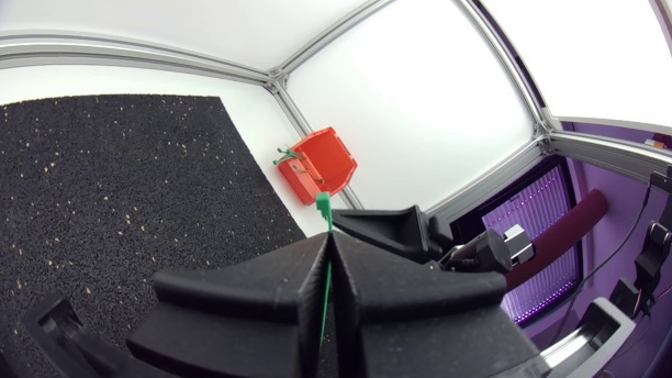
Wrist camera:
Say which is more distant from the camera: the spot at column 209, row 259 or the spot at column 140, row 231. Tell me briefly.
The spot at column 209, row 259, by depth.
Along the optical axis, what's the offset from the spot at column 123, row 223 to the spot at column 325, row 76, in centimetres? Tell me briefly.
59.7 centimetres, approximately.
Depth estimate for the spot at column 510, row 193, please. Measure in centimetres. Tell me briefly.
Depth: 220.9 centimetres.
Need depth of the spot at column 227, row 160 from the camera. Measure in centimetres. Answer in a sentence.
Its depth is about 42.5 centimetres.
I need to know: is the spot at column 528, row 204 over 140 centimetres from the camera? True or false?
true
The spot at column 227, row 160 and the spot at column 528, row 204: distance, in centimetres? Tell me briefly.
Around 302.7 centimetres, point to point.
